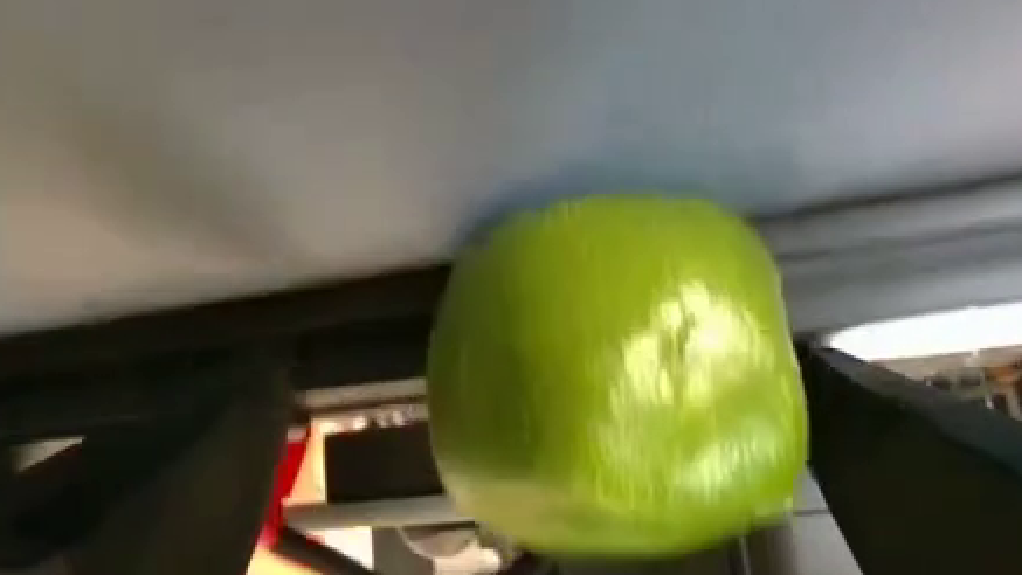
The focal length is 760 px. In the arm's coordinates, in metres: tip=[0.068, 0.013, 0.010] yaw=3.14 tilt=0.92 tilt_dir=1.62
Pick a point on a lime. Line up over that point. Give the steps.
Lime: pixel (611, 375)
Where the gripper would land: (549, 212)
Gap right in the picture ~ 0.003 m
Gap up in the picture ~ 0.024 m, ignoring height (the point only appears below the landing spot because of the viewpoint)
Picture right, in the arm's axes = (cos(yaw), sin(yaw)) = (cos(3.14), sin(3.14)) = (-1.000, 0.002)
Picture up, in the arm's axes = (-sin(yaw), cos(yaw)) = (-0.002, -1.000)
Move = gap right * picture right + gap up * picture up = 0.003 * (-1.000, 0.002) + 0.024 * (-0.002, -1.000) = (-0.003, -0.024) m
New position = tip + move = (0.068, 0.013) + (-0.003, -0.024) = (0.065, -0.011) m
Length of the move = sqrt((-0.003)**2 + (-0.024)**2) = 0.024 m
Lined up already (within 0.02 m)? 0.024 >= 0.02, so no
